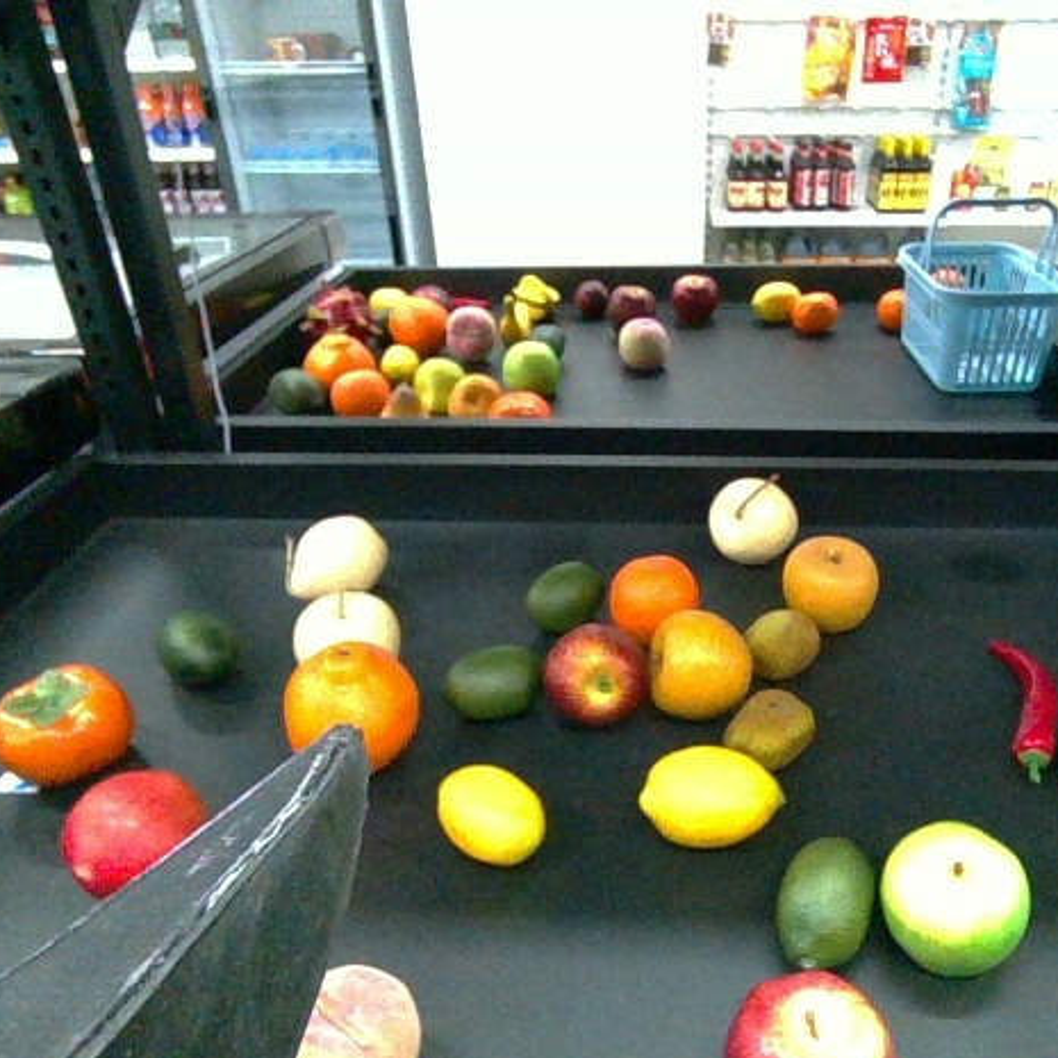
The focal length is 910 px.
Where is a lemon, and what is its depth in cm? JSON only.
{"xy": [708, 797], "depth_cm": 60.5}
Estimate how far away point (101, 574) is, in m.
0.939
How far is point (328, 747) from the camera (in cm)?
9.1
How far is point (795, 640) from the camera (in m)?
0.769
